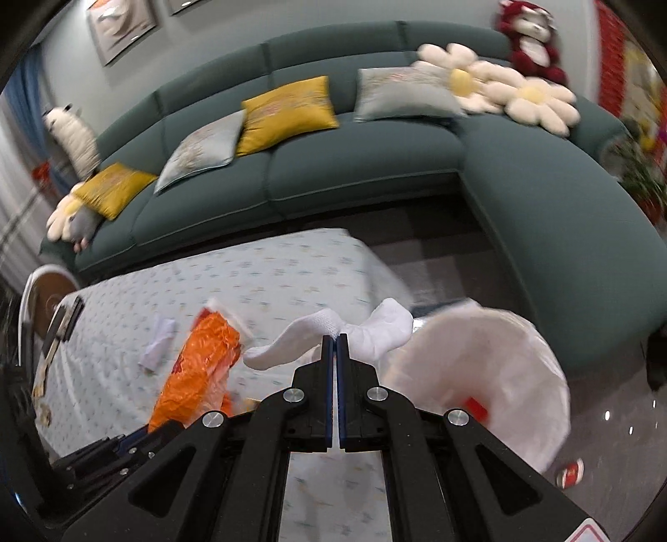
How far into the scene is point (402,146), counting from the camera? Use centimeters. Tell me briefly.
From the viewpoint of this photo, point (402,146) is 76.6 centimeters away.
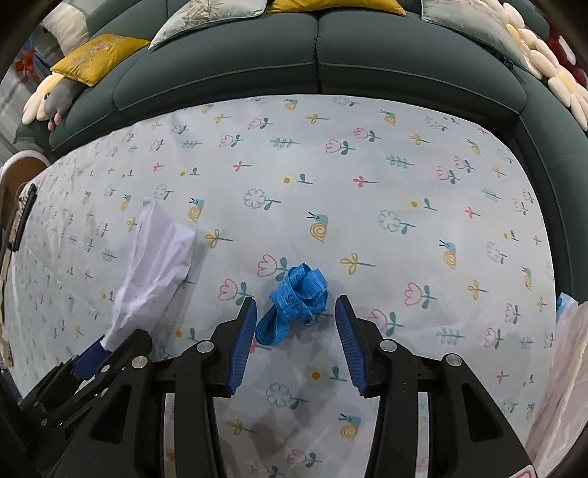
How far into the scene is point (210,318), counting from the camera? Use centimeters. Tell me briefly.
From the viewpoint of this photo, point (210,318) is 14.0 centimeters away.
